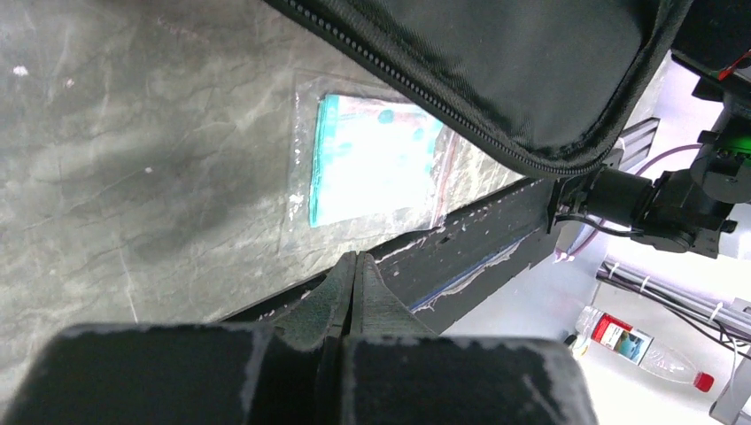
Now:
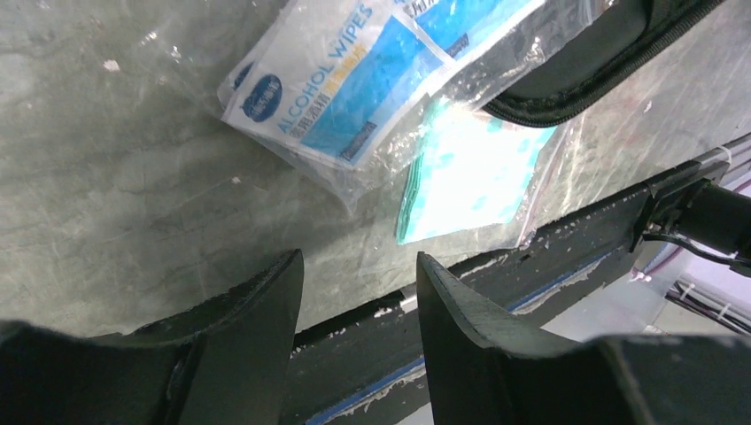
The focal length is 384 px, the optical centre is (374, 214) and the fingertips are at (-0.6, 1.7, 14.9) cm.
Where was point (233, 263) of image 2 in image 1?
[154, 247]
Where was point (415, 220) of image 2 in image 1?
[324, 204]
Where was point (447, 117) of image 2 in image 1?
[340, 111]
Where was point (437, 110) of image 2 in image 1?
[329, 106]
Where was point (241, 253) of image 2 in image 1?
[160, 238]
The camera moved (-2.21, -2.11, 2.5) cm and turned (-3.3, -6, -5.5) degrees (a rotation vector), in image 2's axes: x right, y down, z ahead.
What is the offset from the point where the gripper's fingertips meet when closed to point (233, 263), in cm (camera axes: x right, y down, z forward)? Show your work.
In image 1: (154, 247)
Lens distortion: small
Corrected for the turn = (154, 247) rotated by (3.3, 6, 5.5) degrees = (204, 205)
Disparity in y = 205 - 263 = -58 px
Pixels from centre = 205 - 214 = -9 px
Depth = (focal length × move down - pixels from centre × move ahead) / disparity = (384 × (-2.11) - (-9) × 2.5) / (-58) = (-810.24 - (-22.5)) / (-58) = -787.74 / (-58) = 13.6 cm
Right of the camera = (x - centre x) × depth / focal length = (233 - 374) × 13.6 / 384 = -5.0 cm
Down from the camera = (y - centre y) × depth / focal length = (263 - 214) × 13.6 / 384 = 1.7 cm
From the fingertips = (right, down, depth) - fingertips = (-5.0, 1.7, 13.6) - (-0.6, 1.7, 14.9) = (-4.4, 0.0, -1.3) cm
Between the fingers? maybe
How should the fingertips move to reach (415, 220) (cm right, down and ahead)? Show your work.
In image 1: (324, 204)
Lens distortion: small
Corrected for the turn = (324, 204) rotated by (3.3, 6, 5.5) degrees = (367, 179)
Disparity in x = 367 - 415 = -48 px
Pixels from centre = 367 - 374 = -7 px
Depth = (focal length × move right - pixels from centre × move ahead) / disparity = (384 × (-2.21) - (-7) × 2.5) / (-48) = (-848.64 - (-17.5)) / (-48) = -831.14 / (-48) = 17.3 cm
Right of the camera = (x - centre x) × depth / focal length = (415 - 374) × 17.3 / 384 = 1.8 cm
Down from the camera = (y - centre y) × depth / focal length = (220 - 214) × 17.3 / 384 = 0.3 cm
From the fingertips = (right, down, depth) - fingertips = (1.8, 0.3, 17.3) - (-0.6, 1.7, 14.9) = (2.4, -1.4, 2.4) cm
Between the fingers? no
